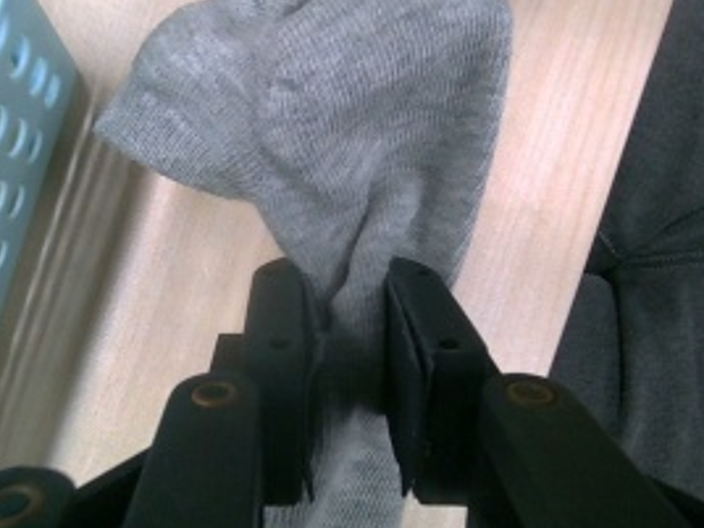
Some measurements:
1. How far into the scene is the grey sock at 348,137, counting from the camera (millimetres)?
Estimated at 106 millimetres.
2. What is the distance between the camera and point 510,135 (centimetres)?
Somewhere near 19.7 centimetres.
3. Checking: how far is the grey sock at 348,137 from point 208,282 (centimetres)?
Around 8.6 centimetres.
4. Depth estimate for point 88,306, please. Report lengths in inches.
About 6.5 inches from the camera.
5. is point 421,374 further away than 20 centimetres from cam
No
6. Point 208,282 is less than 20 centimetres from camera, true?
Yes
